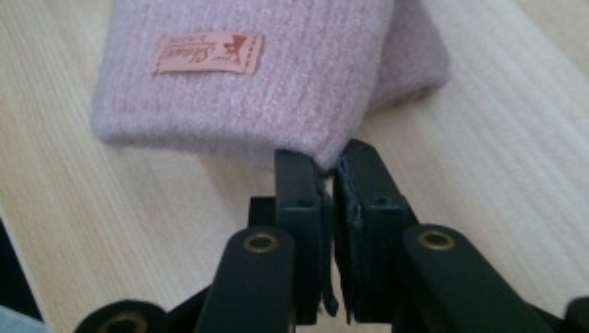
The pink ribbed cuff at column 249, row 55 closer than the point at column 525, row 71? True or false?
True
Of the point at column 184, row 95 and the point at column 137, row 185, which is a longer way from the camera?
The point at column 137, row 185
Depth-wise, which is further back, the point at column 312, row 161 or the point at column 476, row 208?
The point at column 476, row 208
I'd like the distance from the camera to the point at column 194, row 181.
Around 161 mm
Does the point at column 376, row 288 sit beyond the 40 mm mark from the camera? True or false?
True
